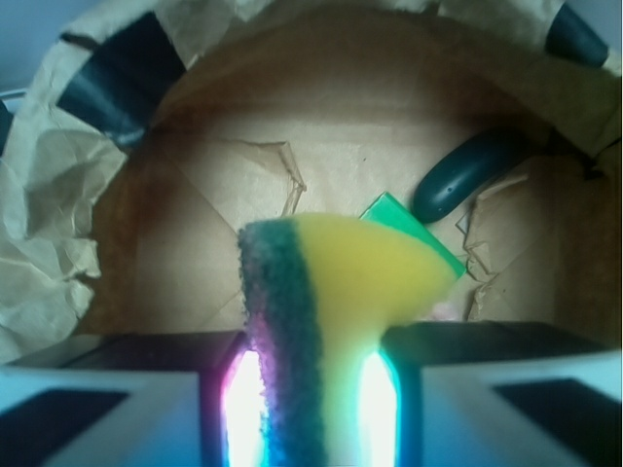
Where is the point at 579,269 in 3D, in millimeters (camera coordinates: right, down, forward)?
(162, 18, 170)

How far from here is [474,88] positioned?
172 mm

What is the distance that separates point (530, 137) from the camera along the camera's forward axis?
0.178m

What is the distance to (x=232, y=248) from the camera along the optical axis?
0.186 meters

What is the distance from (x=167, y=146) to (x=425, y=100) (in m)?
0.153

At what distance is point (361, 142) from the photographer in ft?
0.611

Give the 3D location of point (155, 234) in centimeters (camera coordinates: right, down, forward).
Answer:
(-8.3, -0.2, 18.8)

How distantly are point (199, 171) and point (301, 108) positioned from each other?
0.232ft

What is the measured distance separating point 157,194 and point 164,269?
1.78 inches

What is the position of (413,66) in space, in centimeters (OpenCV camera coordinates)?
(6.3, -9.3, 16.9)

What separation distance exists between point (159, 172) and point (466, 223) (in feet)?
0.604

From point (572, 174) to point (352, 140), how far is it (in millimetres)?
131

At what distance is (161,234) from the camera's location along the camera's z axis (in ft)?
0.616

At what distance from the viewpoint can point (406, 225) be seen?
7.10 inches

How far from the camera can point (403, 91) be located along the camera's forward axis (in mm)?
179

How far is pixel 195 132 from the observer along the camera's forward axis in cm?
18.9

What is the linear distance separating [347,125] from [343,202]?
0.148ft

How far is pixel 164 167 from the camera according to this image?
0.621 feet
